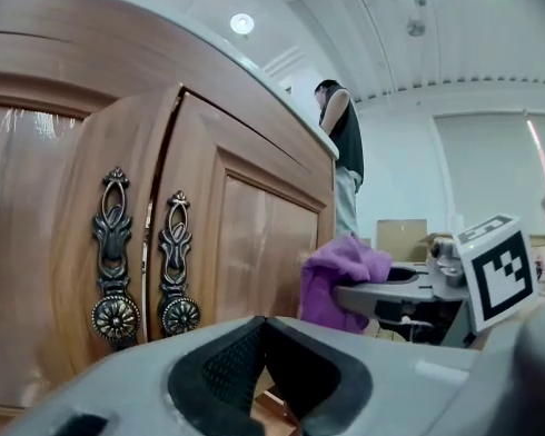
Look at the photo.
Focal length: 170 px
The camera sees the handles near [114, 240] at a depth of 65 millimeters.
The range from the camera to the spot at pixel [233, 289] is 132 millimeters.
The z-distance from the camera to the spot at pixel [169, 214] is 92 millimeters.
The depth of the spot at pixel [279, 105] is 199 millimeters.
